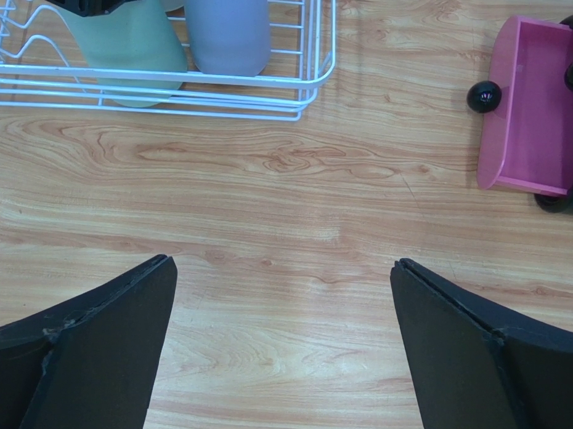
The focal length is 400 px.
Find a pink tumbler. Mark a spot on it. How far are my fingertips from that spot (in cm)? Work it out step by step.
Where the fingertips would meet: at (281, 265), depth ≈ 14.9 cm
Pink tumbler: at (229, 32), depth ≈ 32.3 cm
Ahead = object depth - fingertip depth = 32.3 - 14.9 = 17.4 cm
Right of the fingertips ≈ -4.3 cm
Down from the fingertips ≈ -17.0 cm
Distance = √(ahead² + right² + down²) = √(17.4² + (-4.3)² + (-17.0)²) = 24.7 cm
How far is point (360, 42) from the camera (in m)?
0.43
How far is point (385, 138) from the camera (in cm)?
40.5
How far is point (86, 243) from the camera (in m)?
0.38
